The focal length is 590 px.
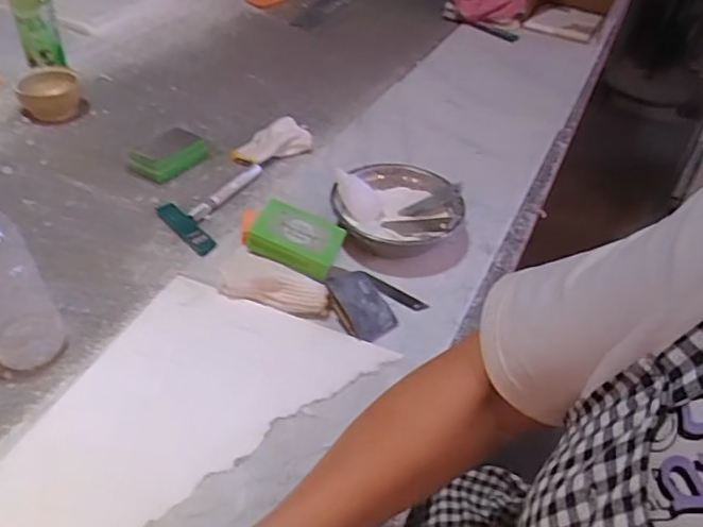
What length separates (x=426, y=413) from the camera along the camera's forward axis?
1.248ft

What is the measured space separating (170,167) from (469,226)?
420 millimetres

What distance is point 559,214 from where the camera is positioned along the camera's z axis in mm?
2147

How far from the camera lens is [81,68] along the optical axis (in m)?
1.021

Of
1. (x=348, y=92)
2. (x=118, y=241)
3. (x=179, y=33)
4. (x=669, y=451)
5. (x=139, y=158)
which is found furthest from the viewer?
(x=179, y=33)

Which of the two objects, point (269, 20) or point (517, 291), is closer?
point (517, 291)

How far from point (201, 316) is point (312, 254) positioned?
13.3 cm

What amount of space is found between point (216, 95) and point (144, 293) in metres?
0.480

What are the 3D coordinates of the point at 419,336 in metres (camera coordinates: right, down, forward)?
(0.073, 0.078, 0.636)

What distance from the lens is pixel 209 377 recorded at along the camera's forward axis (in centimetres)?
55.5

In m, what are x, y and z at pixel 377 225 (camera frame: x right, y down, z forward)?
(0.032, -0.047, 0.741)

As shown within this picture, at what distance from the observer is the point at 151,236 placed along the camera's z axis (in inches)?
29.29

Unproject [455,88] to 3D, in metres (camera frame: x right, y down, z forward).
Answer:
(0.190, -0.321, 1.092)

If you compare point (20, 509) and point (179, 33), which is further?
point (179, 33)

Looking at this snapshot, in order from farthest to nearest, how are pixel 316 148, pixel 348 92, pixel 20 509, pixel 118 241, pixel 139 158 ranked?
pixel 348 92
pixel 316 148
pixel 139 158
pixel 118 241
pixel 20 509

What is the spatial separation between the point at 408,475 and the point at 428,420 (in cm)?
3.6

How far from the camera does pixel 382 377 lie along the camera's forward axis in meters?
0.583

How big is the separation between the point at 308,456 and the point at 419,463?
0.167m

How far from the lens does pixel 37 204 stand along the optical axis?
77.7 cm

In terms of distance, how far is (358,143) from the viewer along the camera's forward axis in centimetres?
95.1

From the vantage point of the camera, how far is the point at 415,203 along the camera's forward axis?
2.499 feet

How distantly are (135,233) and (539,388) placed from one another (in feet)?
1.851

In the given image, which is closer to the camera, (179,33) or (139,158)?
(139,158)
